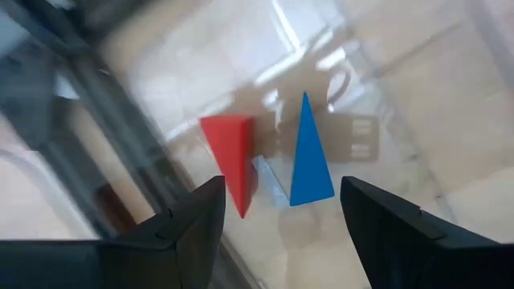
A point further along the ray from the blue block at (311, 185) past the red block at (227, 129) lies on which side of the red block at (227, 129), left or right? left
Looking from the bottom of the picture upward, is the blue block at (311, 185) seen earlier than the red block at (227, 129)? yes
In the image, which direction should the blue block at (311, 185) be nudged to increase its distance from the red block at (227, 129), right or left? right
